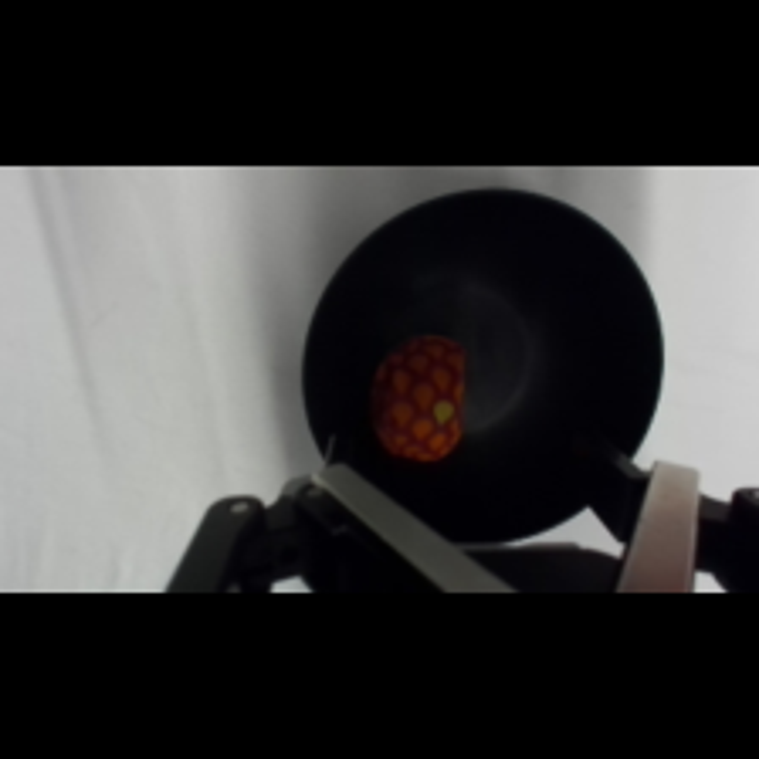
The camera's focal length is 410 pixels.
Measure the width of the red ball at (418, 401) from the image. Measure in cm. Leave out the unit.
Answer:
5.2
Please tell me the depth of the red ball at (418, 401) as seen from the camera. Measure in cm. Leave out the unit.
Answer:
23.7
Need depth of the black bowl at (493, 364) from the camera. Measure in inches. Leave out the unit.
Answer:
9.9
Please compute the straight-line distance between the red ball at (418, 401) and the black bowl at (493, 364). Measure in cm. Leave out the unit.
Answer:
5.4
